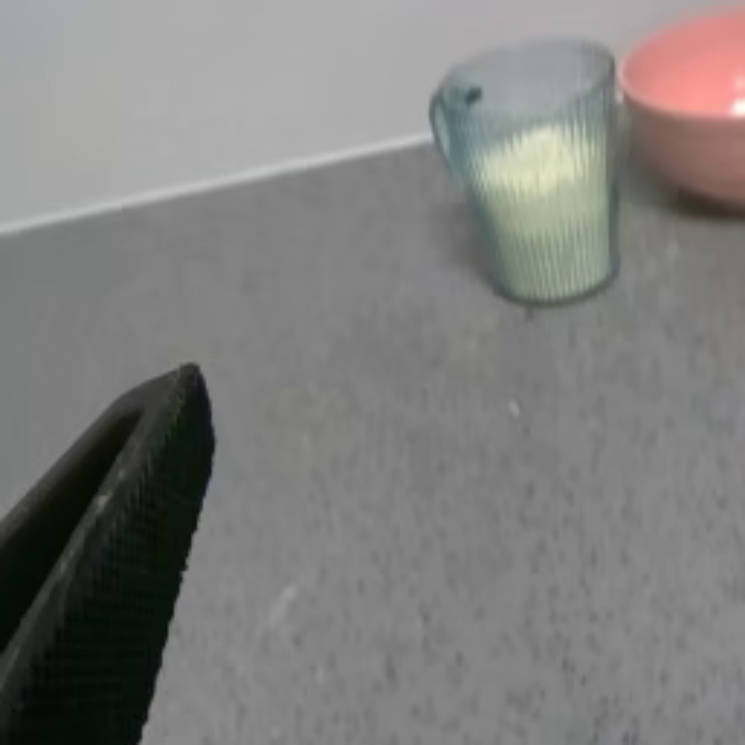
grip width for the cup	81 millimetres.
the cup camera distance	432 millimetres.
the cup length estimate	130 millimetres.
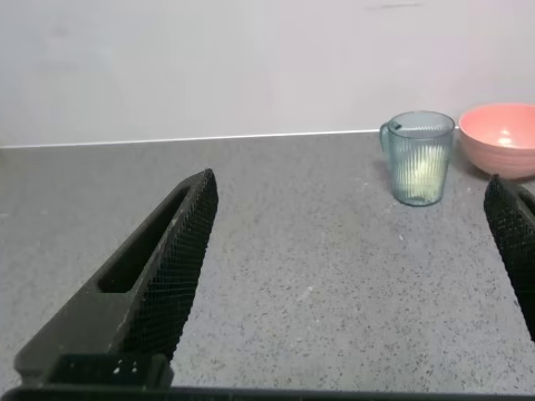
the cup camera distance	464 millimetres.
